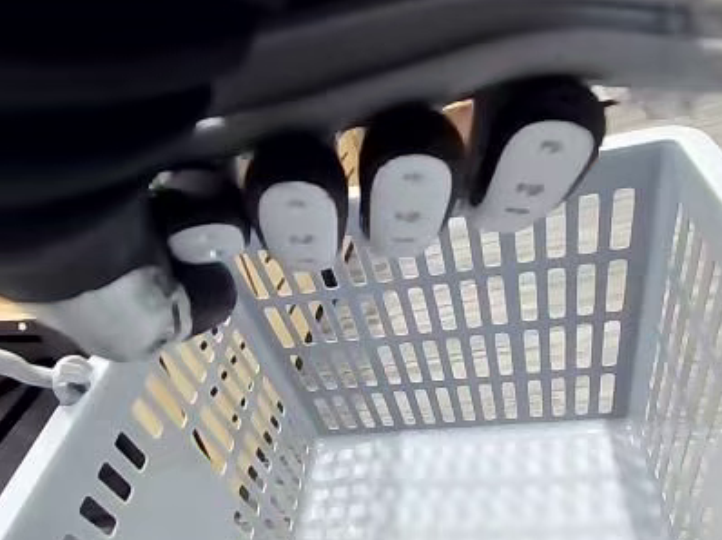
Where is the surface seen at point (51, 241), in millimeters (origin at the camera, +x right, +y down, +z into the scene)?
(-39, -4, 65)

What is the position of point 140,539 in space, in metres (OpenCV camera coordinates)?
(-0.091, 0.111, 0.219)

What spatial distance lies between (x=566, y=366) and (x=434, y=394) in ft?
0.267

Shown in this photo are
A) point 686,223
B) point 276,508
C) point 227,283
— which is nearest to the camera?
point 227,283

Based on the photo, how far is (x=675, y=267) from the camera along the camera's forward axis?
0.859 feet

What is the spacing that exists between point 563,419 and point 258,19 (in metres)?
0.361

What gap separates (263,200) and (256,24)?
0.086ft

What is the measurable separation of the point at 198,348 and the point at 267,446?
92mm

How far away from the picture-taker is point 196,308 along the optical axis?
9.8cm

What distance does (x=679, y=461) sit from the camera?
282 millimetres

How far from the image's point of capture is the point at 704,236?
0.221 m

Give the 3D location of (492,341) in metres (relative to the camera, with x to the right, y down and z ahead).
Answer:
(0.076, 0.041, 0.327)

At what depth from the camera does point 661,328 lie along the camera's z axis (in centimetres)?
29.2

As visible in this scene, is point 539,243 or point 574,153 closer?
point 574,153

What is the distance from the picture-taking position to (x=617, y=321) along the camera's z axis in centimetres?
31.2

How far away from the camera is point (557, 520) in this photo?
0.326m

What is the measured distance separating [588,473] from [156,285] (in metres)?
0.328

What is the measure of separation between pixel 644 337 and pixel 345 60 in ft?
0.964

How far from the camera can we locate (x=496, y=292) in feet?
1.032

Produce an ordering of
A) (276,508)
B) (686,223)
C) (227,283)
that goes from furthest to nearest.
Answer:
(276,508) → (686,223) → (227,283)

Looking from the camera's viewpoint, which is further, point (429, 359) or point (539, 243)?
point (429, 359)

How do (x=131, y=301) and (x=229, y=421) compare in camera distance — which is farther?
(x=229, y=421)

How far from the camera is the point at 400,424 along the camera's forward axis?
389mm
